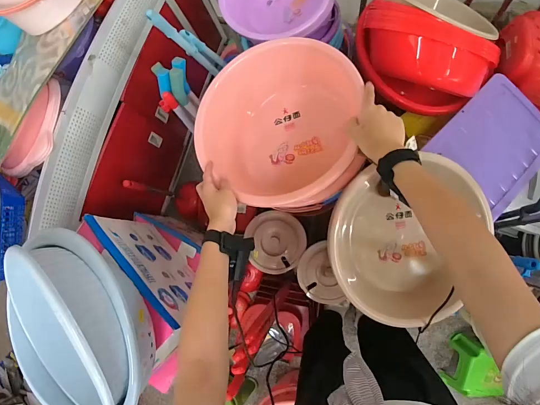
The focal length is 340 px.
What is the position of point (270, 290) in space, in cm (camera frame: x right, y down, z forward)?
(0.1, 35.3, 132.9)

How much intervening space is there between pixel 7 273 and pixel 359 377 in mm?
630

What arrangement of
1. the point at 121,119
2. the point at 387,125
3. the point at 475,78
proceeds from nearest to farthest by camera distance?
the point at 387,125 < the point at 475,78 < the point at 121,119

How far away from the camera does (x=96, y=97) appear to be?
2.630 feet

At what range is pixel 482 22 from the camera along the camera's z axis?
685mm

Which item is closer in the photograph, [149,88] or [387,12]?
[387,12]

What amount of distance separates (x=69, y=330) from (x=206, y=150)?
422mm

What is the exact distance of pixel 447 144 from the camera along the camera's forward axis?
0.753 meters

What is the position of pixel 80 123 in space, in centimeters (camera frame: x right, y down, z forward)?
(-49.9, -20.4, 77.9)

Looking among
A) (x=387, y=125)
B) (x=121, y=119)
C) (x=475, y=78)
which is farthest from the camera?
(x=121, y=119)

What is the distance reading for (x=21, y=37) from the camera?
76.4cm

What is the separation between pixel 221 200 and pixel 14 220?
1.729 feet

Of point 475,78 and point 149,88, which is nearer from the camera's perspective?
point 475,78

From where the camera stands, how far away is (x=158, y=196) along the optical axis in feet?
4.161

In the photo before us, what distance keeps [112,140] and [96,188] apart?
0.485 ft

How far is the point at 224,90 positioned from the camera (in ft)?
2.180

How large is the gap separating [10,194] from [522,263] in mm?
1096

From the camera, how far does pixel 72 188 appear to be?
81.8 centimetres

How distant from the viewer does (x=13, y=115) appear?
68.3 centimetres

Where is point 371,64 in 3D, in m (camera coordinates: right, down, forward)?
(0.267, -0.360, 0.814)

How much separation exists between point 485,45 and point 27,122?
116.9 centimetres

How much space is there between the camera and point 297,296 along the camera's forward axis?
131.8 centimetres
